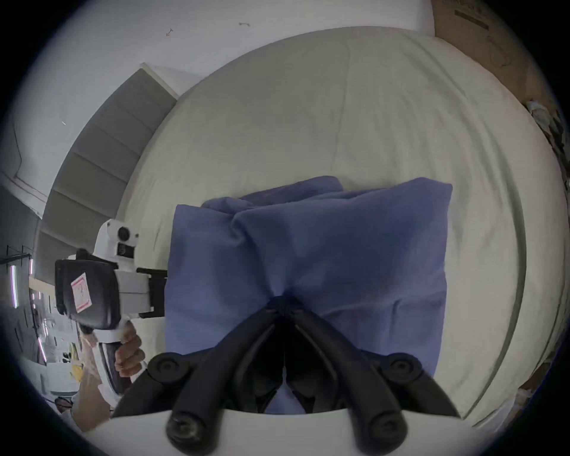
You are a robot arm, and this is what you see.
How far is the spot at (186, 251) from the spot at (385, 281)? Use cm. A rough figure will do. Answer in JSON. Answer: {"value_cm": 16}
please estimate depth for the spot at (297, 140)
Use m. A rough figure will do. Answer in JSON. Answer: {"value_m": 0.17}
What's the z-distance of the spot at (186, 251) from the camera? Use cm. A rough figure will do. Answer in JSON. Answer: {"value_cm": 14}
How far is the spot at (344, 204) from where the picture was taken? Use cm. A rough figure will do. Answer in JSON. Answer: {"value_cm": 11}
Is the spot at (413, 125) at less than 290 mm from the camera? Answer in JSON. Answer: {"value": true}
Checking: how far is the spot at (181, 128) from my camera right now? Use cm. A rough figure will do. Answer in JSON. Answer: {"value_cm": 35}
